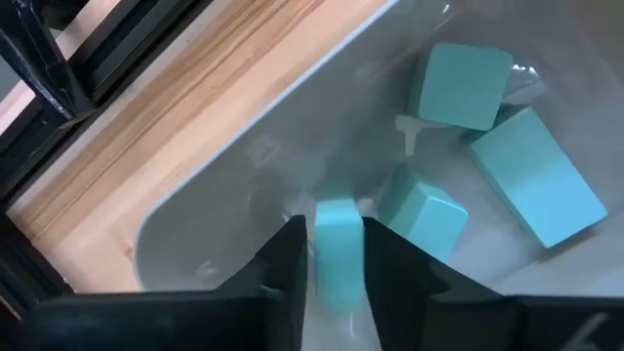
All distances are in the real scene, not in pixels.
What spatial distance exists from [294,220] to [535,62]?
0.129m

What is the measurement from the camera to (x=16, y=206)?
201 millimetres

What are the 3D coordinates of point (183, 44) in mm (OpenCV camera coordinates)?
(-69, -70, 165)

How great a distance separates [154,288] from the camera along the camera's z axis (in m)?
0.104

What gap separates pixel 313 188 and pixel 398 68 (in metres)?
0.072

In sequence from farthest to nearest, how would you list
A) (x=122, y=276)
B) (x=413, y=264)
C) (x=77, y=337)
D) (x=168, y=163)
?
(x=122, y=276) > (x=168, y=163) > (x=413, y=264) > (x=77, y=337)

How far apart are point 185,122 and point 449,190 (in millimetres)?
145

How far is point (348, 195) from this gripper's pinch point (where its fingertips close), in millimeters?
58

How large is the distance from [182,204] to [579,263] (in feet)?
0.620

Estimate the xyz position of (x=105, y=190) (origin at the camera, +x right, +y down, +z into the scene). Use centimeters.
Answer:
(-12.6, 0.8, 19.0)

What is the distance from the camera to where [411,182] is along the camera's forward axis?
12.1 cm

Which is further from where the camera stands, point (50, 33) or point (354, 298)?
point (50, 33)

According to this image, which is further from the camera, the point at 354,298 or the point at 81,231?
the point at 81,231

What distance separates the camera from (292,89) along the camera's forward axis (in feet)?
0.279

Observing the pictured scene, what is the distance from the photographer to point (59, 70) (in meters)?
0.148

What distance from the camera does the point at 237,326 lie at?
36 millimetres

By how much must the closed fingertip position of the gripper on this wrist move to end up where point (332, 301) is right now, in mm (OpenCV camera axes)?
(-4, 19, -12)

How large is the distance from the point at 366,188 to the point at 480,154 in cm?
5.5

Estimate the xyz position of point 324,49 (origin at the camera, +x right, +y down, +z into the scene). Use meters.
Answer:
(0.005, -0.064, 0.156)

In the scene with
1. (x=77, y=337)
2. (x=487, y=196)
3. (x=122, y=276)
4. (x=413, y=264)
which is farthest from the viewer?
(x=122, y=276)

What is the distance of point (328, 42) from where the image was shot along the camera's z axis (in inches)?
6.10

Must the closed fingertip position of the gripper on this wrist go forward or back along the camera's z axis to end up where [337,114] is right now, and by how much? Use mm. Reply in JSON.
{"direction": "forward", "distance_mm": 46}

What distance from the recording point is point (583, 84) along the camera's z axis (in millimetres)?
138

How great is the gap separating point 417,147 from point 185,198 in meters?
0.109

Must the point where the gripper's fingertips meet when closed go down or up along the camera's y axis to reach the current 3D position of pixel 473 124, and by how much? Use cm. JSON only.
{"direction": "up", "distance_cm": 4.0}

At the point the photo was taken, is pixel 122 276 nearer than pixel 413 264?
No

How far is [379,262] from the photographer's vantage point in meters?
0.084
